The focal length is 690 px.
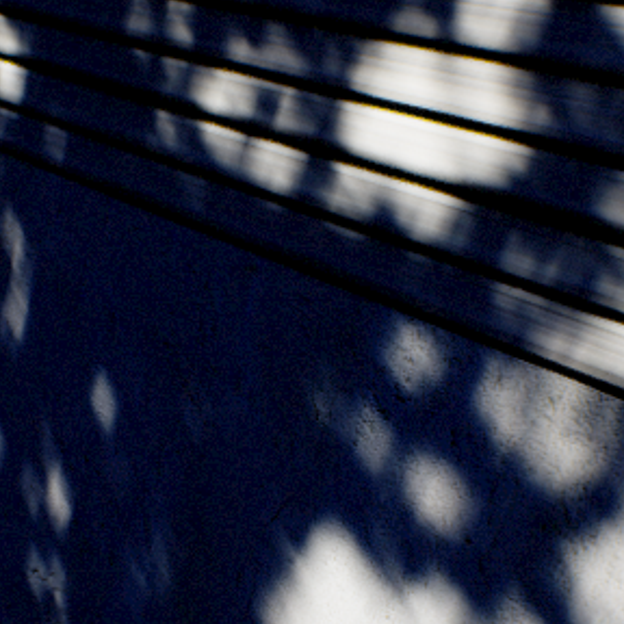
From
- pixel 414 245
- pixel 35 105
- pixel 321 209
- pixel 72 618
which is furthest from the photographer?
pixel 35 105

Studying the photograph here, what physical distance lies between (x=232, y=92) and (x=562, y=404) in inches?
54.8

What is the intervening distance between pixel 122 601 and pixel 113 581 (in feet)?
0.27

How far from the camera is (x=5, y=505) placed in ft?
9.17

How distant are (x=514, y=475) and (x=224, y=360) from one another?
98 centimetres

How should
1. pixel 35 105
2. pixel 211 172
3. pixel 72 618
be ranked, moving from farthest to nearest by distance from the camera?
pixel 35 105
pixel 72 618
pixel 211 172

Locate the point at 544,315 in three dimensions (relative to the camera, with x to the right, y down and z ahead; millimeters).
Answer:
(584, 28, 1915)

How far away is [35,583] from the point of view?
2699mm

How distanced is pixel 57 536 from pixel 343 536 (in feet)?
4.23

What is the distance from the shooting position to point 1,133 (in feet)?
9.39

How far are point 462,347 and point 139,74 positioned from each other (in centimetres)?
148

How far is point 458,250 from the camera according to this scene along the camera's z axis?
2.02m

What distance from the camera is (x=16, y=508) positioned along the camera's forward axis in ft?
9.07

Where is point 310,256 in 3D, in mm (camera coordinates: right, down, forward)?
(-18, -153, 2217)

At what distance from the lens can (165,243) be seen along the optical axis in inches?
97.0

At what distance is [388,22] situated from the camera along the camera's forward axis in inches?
84.8

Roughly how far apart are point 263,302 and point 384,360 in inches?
17.8

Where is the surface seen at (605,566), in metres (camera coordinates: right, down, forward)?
(0.74, 0.66, 1.80)

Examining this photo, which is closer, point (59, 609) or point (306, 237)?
point (306, 237)

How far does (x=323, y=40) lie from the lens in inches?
88.1

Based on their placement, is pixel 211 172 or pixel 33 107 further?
pixel 33 107

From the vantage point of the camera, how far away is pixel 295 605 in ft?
7.11
